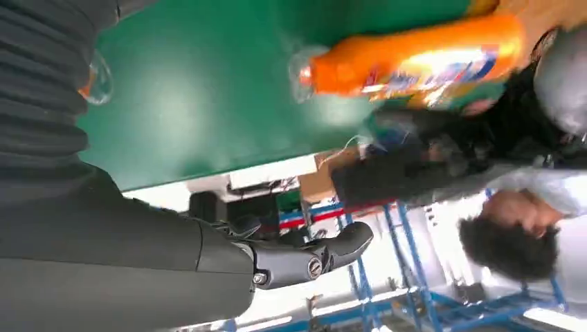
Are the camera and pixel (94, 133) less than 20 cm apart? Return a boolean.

False

